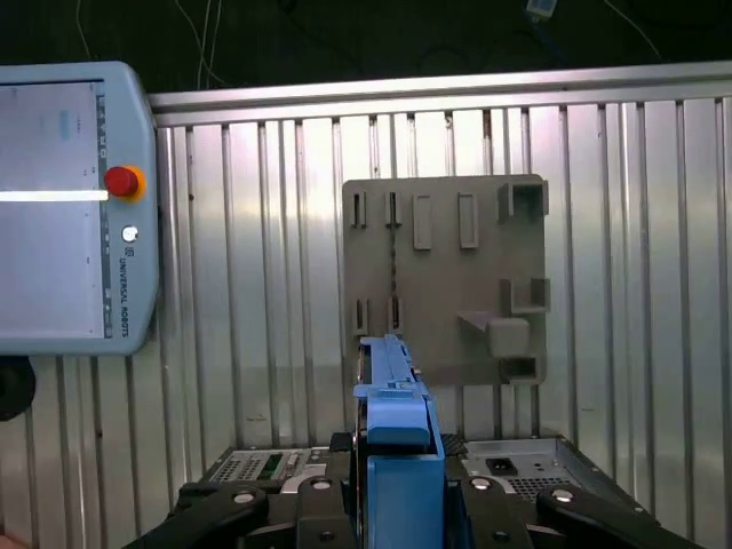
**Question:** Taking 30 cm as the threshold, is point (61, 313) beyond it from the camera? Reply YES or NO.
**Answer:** YES

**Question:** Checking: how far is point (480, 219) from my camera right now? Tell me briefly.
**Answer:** Depth: 46.8 cm.

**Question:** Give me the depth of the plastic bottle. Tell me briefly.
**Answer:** I can't answer that: there isn't a plastic bottle in the photo.

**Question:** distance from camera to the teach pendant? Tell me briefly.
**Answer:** Maybe 45.7 cm.

